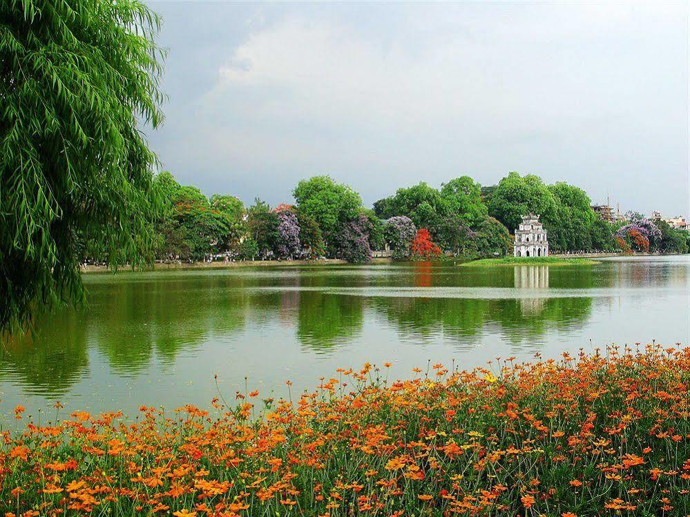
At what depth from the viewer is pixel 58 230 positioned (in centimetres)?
680

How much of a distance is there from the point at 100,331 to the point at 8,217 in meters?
11.4

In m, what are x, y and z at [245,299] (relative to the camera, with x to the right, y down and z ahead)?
(-3.77, 1.54, 26.95)

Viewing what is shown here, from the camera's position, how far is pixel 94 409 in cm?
863

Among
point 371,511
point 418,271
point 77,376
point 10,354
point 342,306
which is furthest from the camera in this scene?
point 418,271

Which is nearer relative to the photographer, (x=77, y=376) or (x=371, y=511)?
(x=371, y=511)

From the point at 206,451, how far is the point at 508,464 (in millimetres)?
2155

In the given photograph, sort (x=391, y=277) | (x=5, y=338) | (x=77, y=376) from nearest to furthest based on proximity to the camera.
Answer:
(x=77, y=376) < (x=5, y=338) < (x=391, y=277)

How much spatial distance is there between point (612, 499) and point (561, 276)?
44.0 meters

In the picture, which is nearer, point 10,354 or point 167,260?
point 10,354

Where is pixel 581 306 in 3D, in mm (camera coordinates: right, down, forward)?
(7408, 1516, 22297)

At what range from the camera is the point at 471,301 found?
81.1ft

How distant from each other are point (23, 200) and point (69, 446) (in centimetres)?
201

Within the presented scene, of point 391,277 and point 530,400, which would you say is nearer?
point 530,400

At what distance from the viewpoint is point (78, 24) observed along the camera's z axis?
6777 millimetres

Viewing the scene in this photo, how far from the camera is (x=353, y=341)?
1473cm

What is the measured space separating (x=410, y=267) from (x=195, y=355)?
5299 cm

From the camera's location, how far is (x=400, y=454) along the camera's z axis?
516 cm

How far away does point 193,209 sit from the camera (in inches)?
2532

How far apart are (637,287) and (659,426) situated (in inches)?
1115

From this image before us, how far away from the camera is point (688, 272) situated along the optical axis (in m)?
47.5

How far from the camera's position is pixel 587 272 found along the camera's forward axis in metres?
51.4

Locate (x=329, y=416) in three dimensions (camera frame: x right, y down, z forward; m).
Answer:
(-0.12, 1.27, 5.69)
